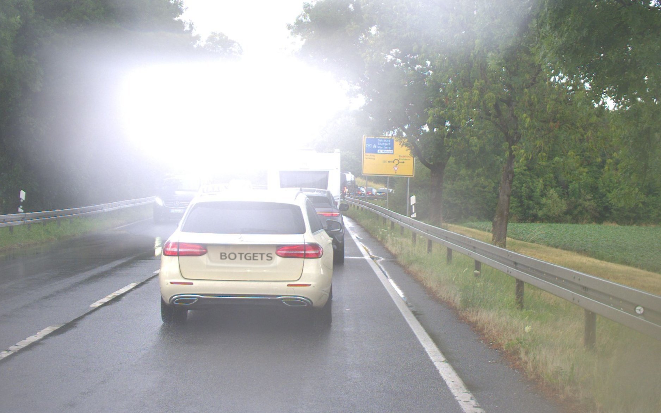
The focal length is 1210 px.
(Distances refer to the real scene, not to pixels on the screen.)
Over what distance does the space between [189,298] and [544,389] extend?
13.5ft

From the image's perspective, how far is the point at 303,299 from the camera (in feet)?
39.3

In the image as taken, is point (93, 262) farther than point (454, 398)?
Yes

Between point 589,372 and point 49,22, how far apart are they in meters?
35.3

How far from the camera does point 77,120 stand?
147 feet

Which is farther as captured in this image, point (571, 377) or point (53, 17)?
point (53, 17)

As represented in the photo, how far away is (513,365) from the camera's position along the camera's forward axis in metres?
10.5

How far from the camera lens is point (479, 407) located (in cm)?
843

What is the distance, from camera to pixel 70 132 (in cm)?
4535

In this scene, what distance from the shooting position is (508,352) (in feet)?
37.1

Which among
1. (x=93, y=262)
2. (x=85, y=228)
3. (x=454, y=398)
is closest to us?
(x=454, y=398)

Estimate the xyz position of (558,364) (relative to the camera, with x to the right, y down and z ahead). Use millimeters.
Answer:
(1853, 1278, 9834)

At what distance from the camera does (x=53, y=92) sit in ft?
145

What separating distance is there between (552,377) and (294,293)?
3440 millimetres

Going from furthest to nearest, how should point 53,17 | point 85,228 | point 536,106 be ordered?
point 53,17
point 85,228
point 536,106

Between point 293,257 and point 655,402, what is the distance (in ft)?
15.0

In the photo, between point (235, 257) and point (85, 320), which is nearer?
point (235, 257)

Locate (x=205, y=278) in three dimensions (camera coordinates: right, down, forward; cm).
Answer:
(-125, 71, 1203)

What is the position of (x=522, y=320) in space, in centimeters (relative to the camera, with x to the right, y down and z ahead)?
(213, 125, 1342)

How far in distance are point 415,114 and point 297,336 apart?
1562 inches

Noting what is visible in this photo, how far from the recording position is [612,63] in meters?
15.7

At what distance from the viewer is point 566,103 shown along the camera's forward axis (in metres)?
37.9

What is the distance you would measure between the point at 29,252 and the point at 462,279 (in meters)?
15.0
